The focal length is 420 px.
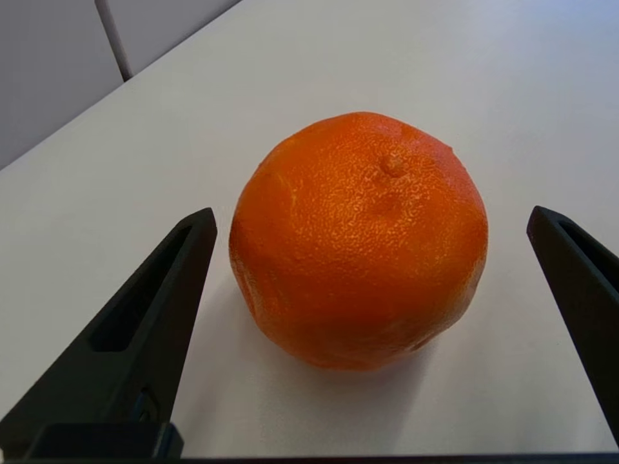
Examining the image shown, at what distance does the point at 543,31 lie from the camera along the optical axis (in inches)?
10.76

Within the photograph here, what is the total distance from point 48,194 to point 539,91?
0.262 meters

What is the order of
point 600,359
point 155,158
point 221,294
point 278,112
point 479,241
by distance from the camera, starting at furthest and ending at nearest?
point 278,112 > point 155,158 > point 221,294 > point 479,241 > point 600,359

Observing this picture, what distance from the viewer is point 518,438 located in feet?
0.440

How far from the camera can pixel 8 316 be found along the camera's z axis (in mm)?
154

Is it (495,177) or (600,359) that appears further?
(495,177)

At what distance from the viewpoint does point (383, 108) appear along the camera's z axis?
0.733ft

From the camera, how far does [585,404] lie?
140mm

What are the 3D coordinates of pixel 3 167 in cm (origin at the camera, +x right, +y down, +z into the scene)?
(-13.2, -2.8, 19.1)

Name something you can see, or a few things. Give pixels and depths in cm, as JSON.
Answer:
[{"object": "orange", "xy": [358, 241], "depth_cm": 9.3}]

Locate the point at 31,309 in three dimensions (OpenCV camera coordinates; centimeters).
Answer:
(-9.9, 2.8, 15.6)

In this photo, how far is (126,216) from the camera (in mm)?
180

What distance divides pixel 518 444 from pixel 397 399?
4.3 centimetres

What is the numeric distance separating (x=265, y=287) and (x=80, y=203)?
119 mm

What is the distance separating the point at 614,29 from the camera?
0.280 m

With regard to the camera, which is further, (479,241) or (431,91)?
(431,91)

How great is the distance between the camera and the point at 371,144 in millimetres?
104

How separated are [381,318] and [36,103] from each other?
0.182 meters
